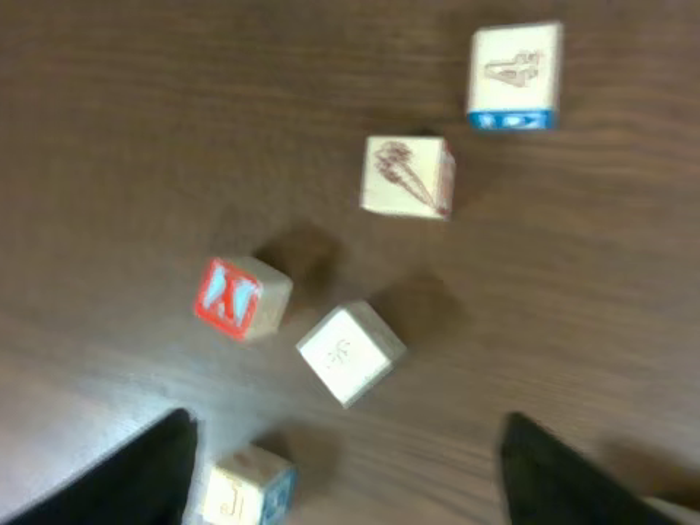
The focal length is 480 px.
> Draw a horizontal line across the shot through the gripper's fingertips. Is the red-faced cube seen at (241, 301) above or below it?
The red-faced cube seen at (241, 301) appears above the gripper's fingertips in the shot.
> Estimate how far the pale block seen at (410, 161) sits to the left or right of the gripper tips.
Roughly 1 inch right for the pale block seen at (410, 161).
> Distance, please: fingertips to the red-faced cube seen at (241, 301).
approx 5 inches
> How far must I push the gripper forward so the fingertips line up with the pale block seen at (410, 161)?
4 inches forward.
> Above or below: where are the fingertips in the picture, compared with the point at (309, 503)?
In the picture, the fingertips are above the point at (309, 503).
